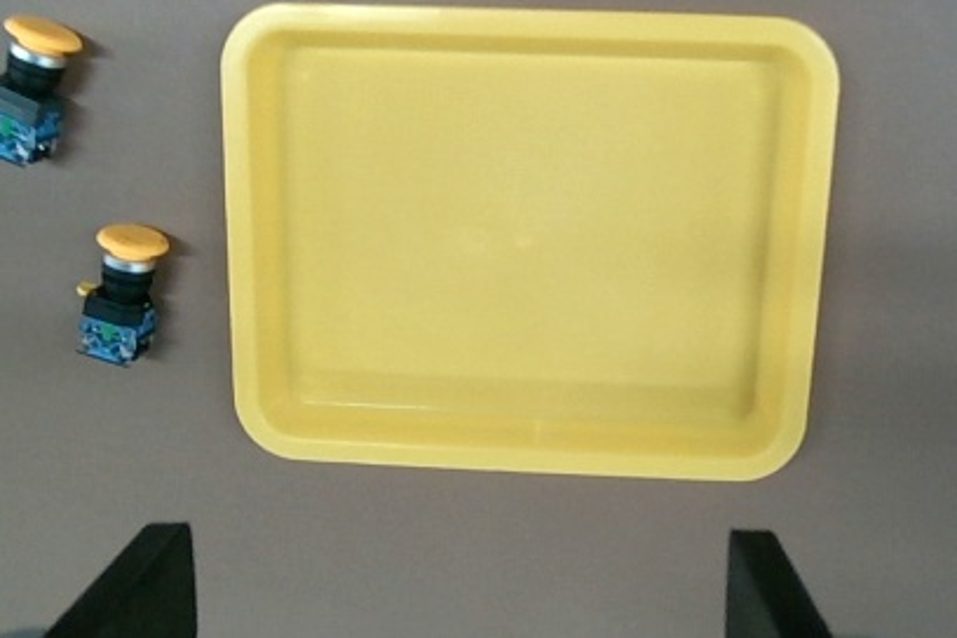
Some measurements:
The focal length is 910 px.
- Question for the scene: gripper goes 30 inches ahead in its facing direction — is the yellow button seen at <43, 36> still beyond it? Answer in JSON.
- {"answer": false}
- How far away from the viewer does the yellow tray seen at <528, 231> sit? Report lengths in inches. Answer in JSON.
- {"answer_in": 21.0}
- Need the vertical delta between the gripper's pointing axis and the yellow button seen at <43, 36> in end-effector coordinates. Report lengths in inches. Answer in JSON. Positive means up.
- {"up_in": 4.8}
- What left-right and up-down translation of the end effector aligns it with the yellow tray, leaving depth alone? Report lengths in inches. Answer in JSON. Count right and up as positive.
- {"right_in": 0.5, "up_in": 0.4}
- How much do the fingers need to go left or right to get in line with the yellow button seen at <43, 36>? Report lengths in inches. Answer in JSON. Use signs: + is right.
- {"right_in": -9.9}
